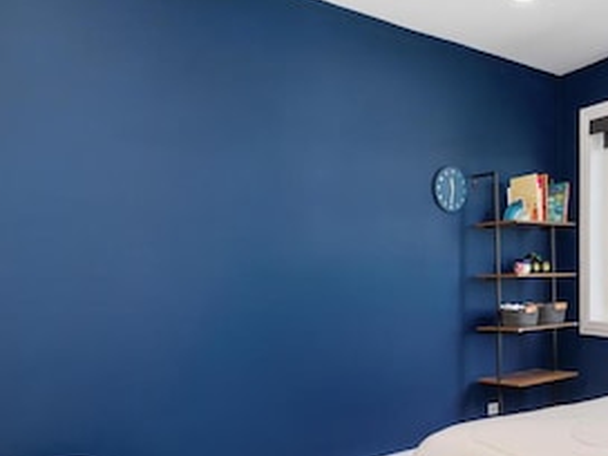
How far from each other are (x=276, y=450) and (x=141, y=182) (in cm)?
144

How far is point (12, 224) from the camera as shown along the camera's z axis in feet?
9.18

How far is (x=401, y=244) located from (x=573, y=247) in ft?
4.55

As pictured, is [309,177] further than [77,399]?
Yes

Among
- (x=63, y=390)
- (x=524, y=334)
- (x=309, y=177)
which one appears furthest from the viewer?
(x=524, y=334)

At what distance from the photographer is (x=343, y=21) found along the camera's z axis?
3.63 meters

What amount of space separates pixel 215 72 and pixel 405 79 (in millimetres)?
1149

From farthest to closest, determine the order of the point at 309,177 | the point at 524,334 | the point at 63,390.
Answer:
the point at 524,334
the point at 309,177
the point at 63,390

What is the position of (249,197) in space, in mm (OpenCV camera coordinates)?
(-239, -137, 3307)

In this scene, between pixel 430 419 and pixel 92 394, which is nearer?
pixel 92 394

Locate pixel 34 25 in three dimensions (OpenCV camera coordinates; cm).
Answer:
(-102, -78, 290)

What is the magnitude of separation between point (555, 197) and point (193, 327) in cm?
243

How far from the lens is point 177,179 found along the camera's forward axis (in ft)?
10.3

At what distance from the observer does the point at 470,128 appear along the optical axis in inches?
159

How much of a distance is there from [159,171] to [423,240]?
60.7 inches

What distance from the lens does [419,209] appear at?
12.5 ft

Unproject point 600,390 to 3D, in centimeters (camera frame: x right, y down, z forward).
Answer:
(194, 106, 394)

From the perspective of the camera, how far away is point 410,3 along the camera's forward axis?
3.51 metres

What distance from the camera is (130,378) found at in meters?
2.97

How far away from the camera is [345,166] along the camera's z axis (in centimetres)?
359

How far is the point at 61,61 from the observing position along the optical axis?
294 centimetres

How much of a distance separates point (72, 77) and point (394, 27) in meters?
1.76

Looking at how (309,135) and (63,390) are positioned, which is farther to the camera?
(309,135)
